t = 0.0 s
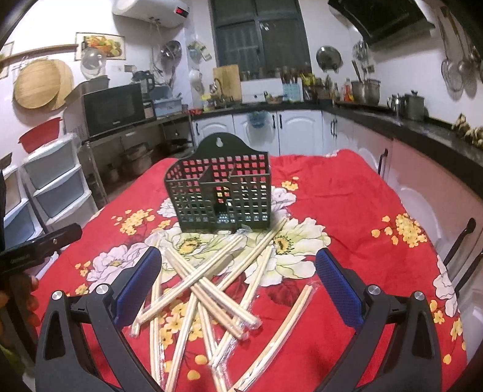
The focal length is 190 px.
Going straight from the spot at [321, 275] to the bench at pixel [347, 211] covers 27cm.
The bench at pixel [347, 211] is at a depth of 32cm.
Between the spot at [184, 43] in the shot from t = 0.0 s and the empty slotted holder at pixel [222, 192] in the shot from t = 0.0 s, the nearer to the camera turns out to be the empty slotted holder at pixel [222, 192] in the shot from t = 0.0 s.
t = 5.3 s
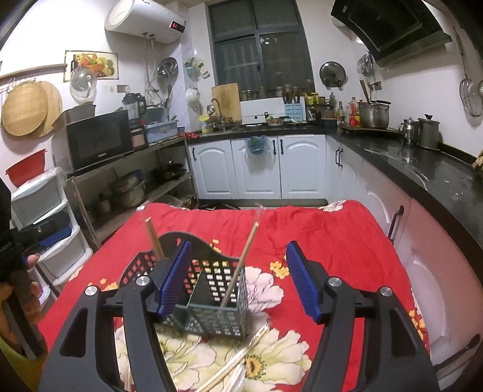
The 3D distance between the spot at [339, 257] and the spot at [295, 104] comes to 188cm.
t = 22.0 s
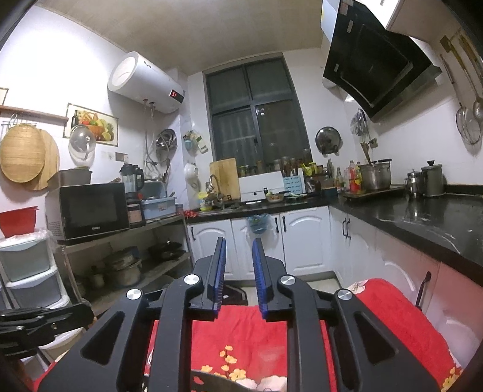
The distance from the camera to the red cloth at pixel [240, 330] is 36cm.
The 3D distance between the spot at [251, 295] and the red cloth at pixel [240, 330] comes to 124cm.
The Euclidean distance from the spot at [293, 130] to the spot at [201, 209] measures 142cm.
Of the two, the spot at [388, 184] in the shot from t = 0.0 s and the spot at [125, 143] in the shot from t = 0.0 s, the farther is the spot at [125, 143] in the shot from t = 0.0 s.
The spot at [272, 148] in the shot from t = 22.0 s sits 215cm from the camera.
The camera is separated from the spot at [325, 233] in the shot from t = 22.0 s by 140cm.
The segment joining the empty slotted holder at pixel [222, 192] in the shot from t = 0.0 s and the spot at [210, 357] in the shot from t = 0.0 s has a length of 25cm.
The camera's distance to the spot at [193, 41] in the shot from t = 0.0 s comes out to 166cm.
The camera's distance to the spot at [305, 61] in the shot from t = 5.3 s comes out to 161cm.
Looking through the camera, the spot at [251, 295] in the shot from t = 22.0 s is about 147cm away.
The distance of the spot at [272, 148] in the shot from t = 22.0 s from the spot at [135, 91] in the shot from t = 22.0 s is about 160cm.
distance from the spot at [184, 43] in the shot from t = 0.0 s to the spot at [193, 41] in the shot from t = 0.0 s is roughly 18cm
